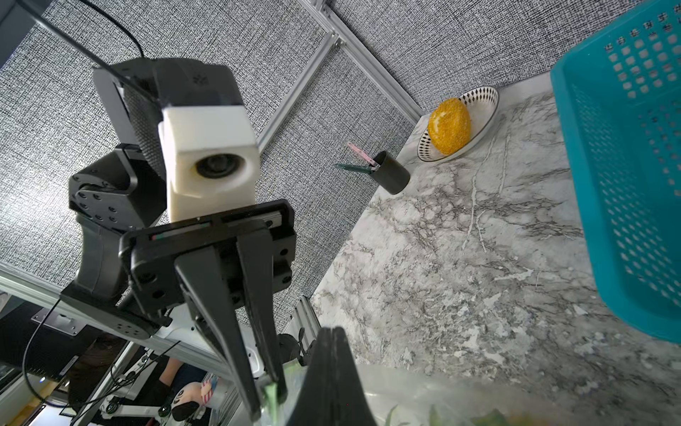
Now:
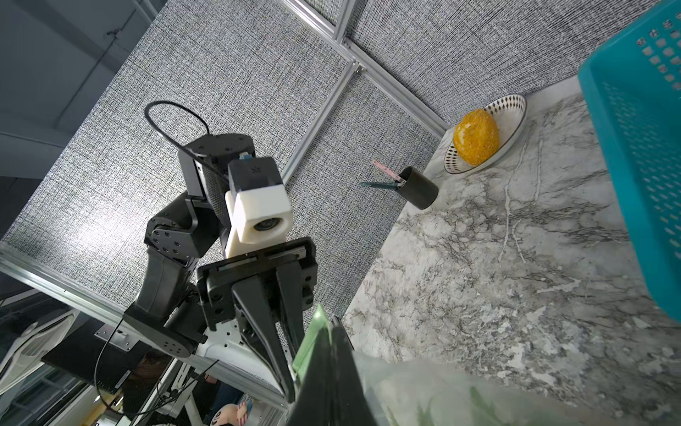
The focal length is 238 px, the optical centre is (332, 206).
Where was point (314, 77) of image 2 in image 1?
[290, 45]
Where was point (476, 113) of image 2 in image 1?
[451, 102]
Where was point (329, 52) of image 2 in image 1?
[306, 19]
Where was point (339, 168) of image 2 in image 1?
[313, 147]
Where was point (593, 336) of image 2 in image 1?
[539, 321]
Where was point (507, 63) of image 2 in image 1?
[484, 53]
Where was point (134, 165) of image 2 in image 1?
[73, 129]
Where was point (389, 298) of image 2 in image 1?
[358, 280]
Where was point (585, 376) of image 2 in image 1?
[529, 356]
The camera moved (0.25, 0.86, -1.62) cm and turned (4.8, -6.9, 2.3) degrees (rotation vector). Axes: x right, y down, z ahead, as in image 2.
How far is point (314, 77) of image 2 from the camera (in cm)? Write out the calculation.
Same point in image 1: (290, 45)
Lens distortion: small, but non-square pixels can throw off triangulation
Estimated depth ≈ 81.6 cm
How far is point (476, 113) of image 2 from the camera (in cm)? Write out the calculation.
Same point in image 1: (451, 102)
Lens distortion: small
With the camera's turn undone = (451, 102) rotated by (-4.8, 6.9, -2.3) degrees = (480, 113)
Parallax in x = 480 - 476 = 4 px, too small to triangulate
Estimated depth ≈ 57.2 cm
